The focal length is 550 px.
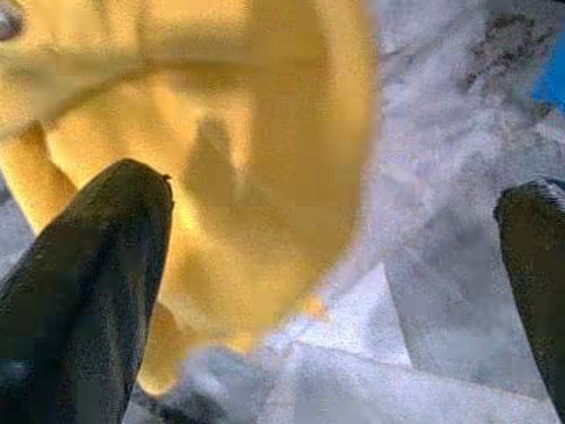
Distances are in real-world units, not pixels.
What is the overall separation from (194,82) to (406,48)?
3.546 ft

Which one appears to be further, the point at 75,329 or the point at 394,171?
the point at 394,171

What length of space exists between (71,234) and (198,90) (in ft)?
0.20

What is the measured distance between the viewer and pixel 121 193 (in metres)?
0.08

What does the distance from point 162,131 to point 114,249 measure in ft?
0.23

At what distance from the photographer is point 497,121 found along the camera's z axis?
40.00 inches

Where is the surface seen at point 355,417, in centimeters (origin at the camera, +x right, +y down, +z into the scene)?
(10.2, 28.8, 79.0)

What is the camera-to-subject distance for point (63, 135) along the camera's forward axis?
140 millimetres

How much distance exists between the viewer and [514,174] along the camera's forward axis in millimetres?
958

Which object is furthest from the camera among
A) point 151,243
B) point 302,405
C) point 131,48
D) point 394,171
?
point 394,171

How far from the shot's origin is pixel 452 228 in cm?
91.3

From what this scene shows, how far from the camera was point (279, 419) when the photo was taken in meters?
0.79

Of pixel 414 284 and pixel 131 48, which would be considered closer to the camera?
pixel 131 48

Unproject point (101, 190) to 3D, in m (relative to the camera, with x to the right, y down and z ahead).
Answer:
(-0.027, -0.003, 0.084)

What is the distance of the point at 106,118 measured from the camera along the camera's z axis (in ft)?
0.45

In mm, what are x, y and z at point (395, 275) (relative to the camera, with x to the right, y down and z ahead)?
(180, 100, 882)

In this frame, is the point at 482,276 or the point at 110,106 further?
the point at 482,276

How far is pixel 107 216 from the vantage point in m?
0.08

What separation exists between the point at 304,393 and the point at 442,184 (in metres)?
0.42

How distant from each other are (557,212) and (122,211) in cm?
6.4

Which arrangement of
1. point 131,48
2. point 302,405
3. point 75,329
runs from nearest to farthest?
point 75,329 < point 131,48 < point 302,405

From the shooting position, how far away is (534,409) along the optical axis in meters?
0.79

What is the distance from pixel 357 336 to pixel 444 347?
0.13 metres
